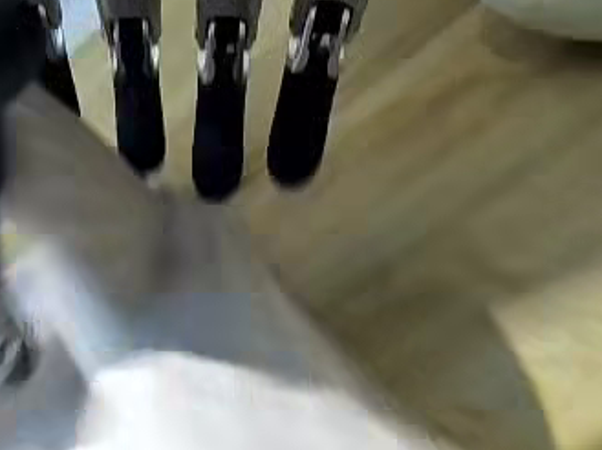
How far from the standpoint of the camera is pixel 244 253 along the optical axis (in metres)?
0.162

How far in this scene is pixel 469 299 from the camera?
0.169 m

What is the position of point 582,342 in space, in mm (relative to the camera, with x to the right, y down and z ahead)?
(61, 26, 152)

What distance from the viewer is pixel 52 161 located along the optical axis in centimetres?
11.5

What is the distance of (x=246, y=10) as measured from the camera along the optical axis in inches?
5.33

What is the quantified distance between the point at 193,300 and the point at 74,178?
4.0cm

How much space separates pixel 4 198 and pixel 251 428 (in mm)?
60

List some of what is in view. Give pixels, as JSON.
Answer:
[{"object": "slipper", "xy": [211, 441]}]

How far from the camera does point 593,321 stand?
15.3cm

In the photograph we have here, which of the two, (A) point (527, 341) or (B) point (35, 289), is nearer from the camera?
(B) point (35, 289)

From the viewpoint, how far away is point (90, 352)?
11.7 cm

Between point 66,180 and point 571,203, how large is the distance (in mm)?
130

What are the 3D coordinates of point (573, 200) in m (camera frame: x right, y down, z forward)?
(0.069, -0.007, 0.172)

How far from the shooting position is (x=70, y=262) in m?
0.119

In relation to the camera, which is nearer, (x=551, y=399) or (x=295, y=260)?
(x=551, y=399)

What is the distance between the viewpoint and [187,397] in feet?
0.352

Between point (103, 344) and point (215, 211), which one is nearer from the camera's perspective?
point (103, 344)
